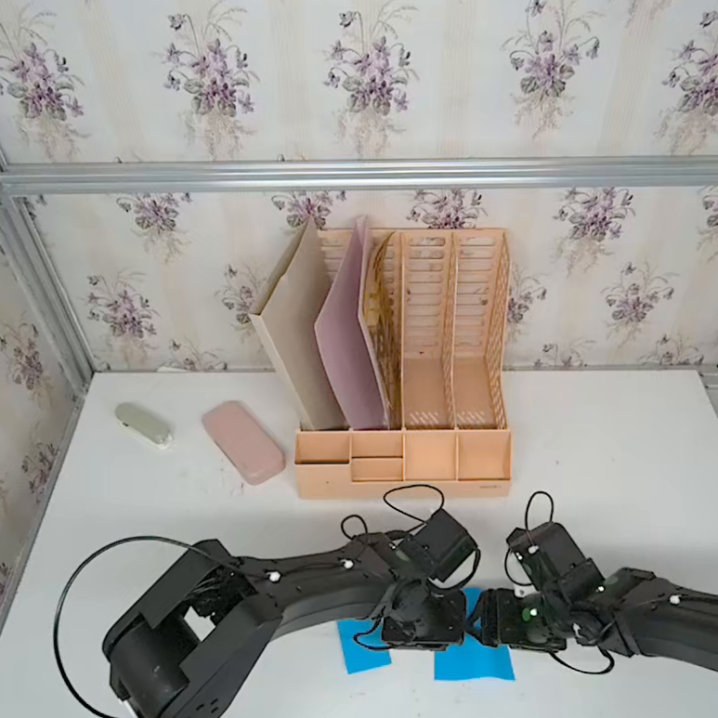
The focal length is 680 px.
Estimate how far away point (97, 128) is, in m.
0.940
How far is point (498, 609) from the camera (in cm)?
80.9
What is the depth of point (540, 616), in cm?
77.0
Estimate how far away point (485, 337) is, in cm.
121.4
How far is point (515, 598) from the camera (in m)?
0.825
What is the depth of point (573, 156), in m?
0.984
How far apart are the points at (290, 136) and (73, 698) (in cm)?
78.9
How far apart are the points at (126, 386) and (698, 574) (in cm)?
100.0
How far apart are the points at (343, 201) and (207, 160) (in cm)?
20.4
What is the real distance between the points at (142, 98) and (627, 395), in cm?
90.6
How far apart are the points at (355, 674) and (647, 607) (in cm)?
41.6
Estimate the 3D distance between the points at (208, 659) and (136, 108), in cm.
77.7
